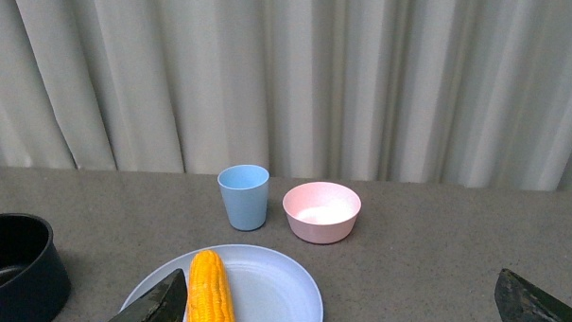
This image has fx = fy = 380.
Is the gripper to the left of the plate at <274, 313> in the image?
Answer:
No
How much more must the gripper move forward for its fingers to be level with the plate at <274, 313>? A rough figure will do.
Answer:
24 cm
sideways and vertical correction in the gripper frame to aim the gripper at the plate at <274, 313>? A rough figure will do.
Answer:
Left by 4 cm and down by 27 cm
